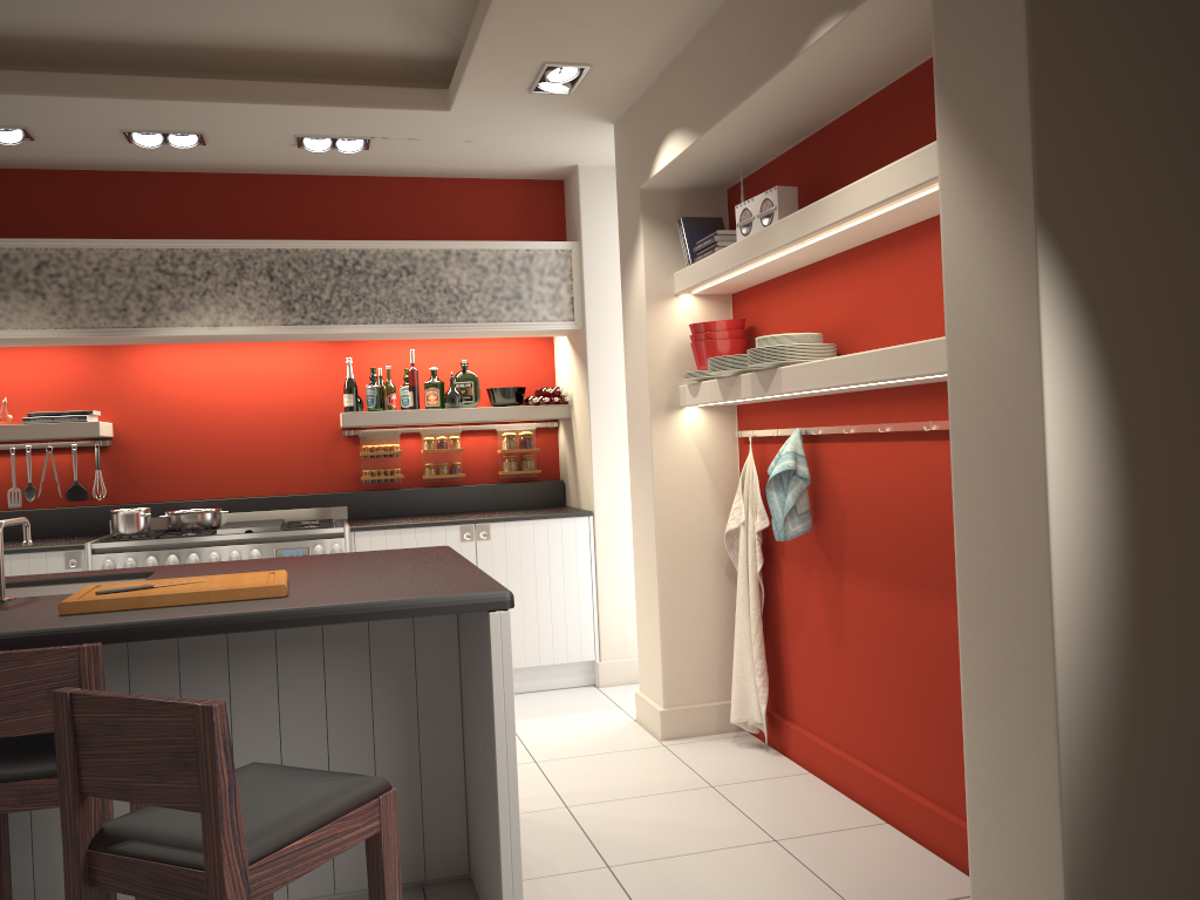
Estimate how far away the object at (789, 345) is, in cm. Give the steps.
Edge pixels: (756, 347), (823, 343)
True span ≈ 25.8 cm
Apparent span = √((823 - 756)² + (347 - 343)²) = 67 px
Focal length ≈ 1040 px
Depth = focal length · true span / apparent span = 1040 · 25.8 / 67 = 400.5 cm
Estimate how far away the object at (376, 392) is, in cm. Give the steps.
Edge pixels: (374, 367), (374, 411)
True span ≈ 26.1 cm
Apparent span = 411 - 367 = 44 px
Depth = focal length · true span / apparent span = 1040 · 26.1 / 44 = 616.9 cm
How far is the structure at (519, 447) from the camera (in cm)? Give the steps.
Edge pixels: (521, 423), (521, 478)
True span ≈ 34.6 cm
Apparent span = 478 - 423 = 55 px
Depth = focal length · true span / apparent span = 1040 · 34.6 / 55 = 654.3 cm
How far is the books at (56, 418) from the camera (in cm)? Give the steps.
Edge pixels: (23, 418), (99, 416)
True span ≈ 42.9 cm
Apparent span = √((99 - 23)² + (418 - 416)²) = 76 px
Depth = focal length · true span / apparent span = 1040 · 42.9 / 76 = 587.1 cm
